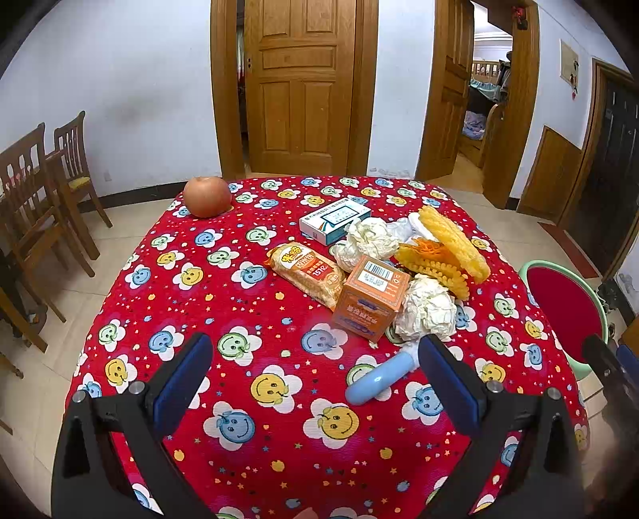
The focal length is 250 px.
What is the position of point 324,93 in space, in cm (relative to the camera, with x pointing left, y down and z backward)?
(-5.8, -116.0, -137.2)

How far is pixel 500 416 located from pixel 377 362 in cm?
14.1

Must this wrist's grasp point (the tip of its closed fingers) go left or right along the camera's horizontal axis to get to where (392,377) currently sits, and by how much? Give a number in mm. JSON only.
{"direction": "right", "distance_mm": 54}

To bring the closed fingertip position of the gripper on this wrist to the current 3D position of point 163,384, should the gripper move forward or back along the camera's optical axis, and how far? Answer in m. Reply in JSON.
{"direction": "back", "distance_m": 0.066}

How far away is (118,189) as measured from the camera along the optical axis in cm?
148.7

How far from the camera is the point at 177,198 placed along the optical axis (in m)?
0.41

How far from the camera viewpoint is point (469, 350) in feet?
0.62

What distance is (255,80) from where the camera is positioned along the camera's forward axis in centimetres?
137.5

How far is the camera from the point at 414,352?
6.71 inches

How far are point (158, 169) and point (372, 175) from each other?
1544mm

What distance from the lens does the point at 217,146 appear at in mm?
1384

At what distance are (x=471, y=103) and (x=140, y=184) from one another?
4.64 m

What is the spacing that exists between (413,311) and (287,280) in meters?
0.13

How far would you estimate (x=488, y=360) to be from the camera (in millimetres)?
178

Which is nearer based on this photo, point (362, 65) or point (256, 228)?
point (256, 228)

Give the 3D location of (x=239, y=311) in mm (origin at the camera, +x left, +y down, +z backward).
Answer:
(73, 45, -224)

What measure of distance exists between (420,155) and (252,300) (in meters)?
1.62

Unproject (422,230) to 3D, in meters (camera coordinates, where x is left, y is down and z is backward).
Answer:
(-0.125, -0.040, -0.267)

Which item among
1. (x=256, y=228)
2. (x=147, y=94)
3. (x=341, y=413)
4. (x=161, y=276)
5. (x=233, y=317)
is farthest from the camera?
(x=147, y=94)

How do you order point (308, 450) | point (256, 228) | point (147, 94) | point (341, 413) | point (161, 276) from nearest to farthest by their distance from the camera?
point (308, 450)
point (341, 413)
point (161, 276)
point (256, 228)
point (147, 94)

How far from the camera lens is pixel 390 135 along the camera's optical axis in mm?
1353

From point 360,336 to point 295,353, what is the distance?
0.06 metres

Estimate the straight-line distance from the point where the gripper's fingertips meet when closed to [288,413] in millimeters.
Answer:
79

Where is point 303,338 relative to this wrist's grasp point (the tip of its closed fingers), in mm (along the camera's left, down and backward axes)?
(11, 29, -74)

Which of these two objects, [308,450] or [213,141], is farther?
[213,141]

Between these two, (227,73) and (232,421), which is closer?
(232,421)

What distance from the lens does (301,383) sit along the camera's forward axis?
0.565ft
